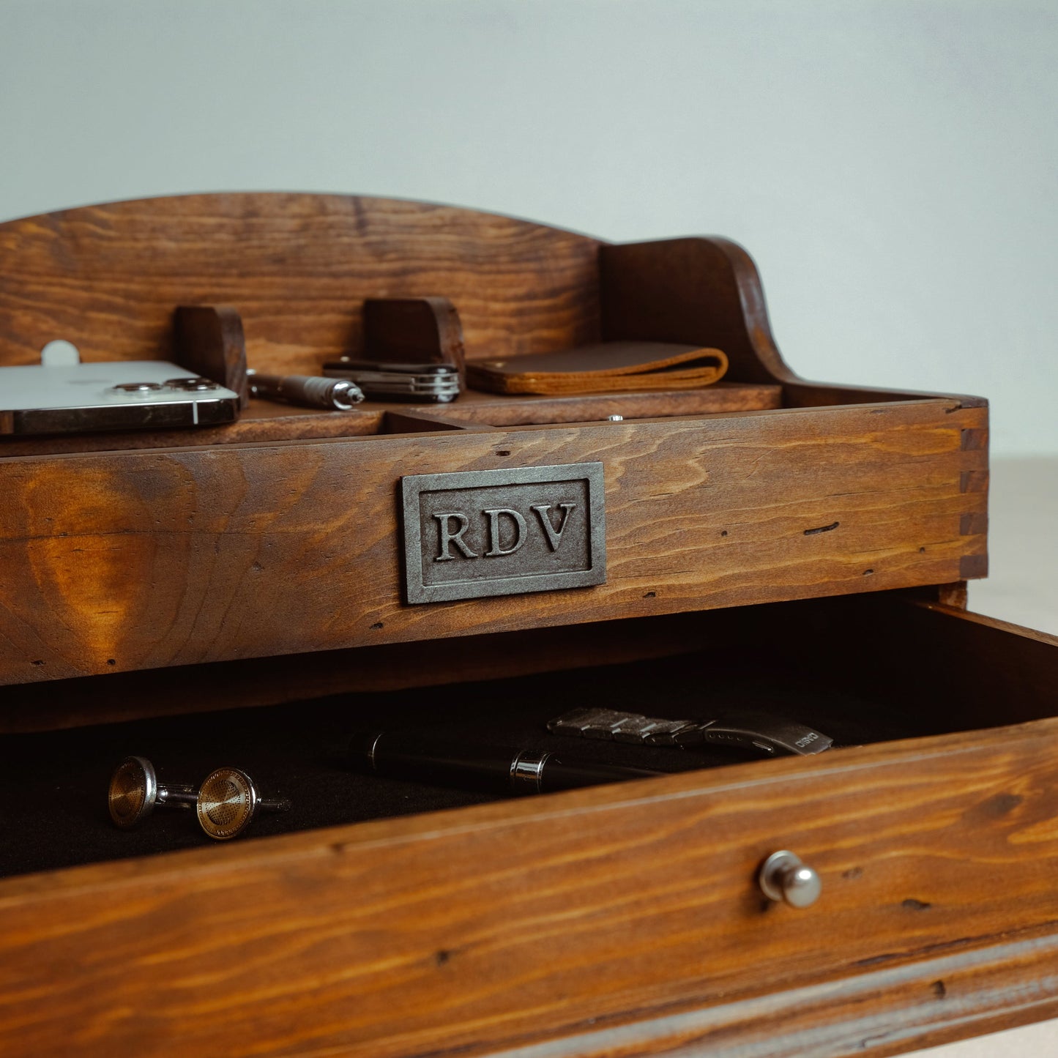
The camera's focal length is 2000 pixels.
how wide the gold cufflink located at (231,803) is?

0.020 metres

To pick up the black fountain pen, how wide is it across?

0.012 metres

Work out how far the leather wallet located at (600,370) is from the camera's viewpoint.

0.739 metres

How long is the metal nameplate, as best you can tell?

0.058 metres

